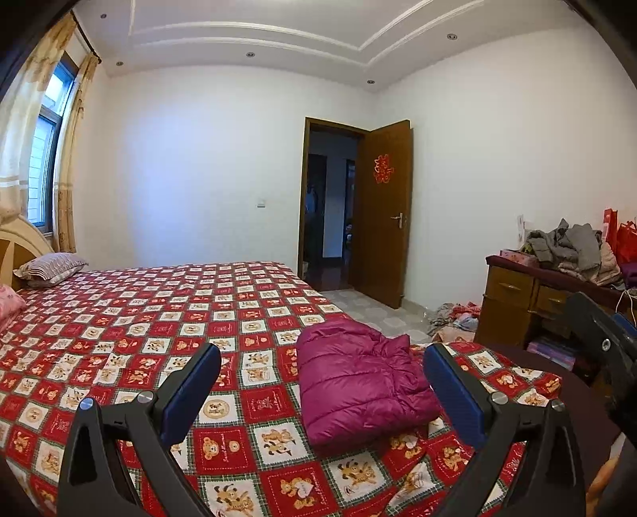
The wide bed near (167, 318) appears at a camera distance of six hundred seventy-six millimetres.
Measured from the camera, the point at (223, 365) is five hundred three millimetres away.
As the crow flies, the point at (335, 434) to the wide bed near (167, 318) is six hundred fifty-one millimetres.
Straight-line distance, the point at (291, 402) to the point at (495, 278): one thousand one hundred thirty-six millimetres.
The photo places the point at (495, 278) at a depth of one thousand sixteen millimetres.
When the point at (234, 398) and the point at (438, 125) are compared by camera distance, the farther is the point at (438, 125).
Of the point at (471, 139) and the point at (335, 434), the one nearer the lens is the point at (335, 434).
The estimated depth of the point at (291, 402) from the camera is four hundred ten millimetres.
